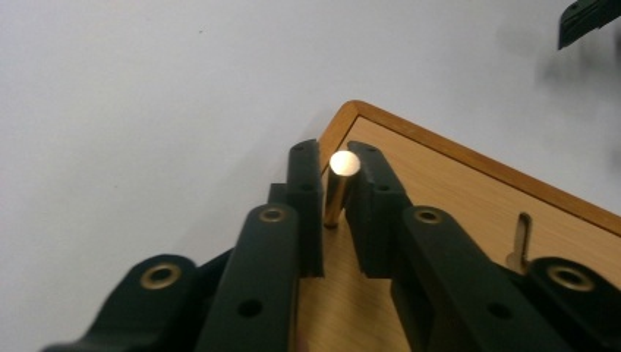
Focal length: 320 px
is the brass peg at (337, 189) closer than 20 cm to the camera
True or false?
true

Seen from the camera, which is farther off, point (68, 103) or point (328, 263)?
Point (68, 103) is more distant.

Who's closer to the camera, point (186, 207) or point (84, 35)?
Point (186, 207), it seems.

